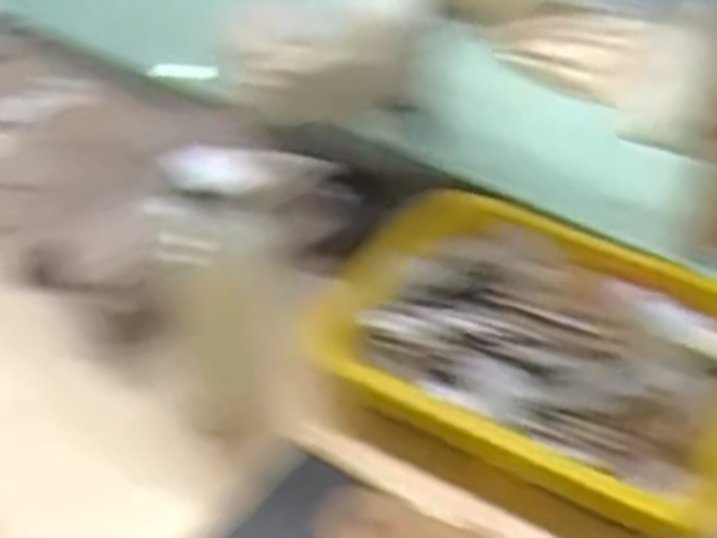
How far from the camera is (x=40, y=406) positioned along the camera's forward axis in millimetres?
640

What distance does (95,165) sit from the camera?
0.76 metres

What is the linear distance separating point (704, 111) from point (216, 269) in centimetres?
40.5

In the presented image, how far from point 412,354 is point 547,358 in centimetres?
8.3

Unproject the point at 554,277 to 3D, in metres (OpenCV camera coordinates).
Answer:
(0.124, 0.005, 0.672)

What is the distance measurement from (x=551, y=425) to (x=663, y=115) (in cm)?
33.2

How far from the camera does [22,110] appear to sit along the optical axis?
878 mm

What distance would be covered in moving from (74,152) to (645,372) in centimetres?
43.6

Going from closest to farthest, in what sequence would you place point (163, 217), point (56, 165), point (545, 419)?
point (545, 419)
point (163, 217)
point (56, 165)

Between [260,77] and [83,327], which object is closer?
[83,327]

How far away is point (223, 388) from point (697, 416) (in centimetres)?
27.6

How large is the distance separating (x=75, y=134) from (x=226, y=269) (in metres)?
0.21

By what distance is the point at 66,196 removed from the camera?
0.77 metres

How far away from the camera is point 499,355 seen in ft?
2.06

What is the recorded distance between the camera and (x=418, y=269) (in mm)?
681

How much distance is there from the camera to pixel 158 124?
2.564 feet

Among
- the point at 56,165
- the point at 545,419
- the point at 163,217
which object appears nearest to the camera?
the point at 545,419

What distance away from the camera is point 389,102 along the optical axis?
0.80m

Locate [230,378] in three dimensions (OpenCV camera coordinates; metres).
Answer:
(-0.077, 0.065, 0.632)

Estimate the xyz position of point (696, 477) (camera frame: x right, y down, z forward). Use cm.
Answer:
(17.7, 10.9, 56.1)

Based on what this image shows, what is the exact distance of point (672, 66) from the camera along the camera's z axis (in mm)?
796

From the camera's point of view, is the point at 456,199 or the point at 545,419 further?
the point at 456,199
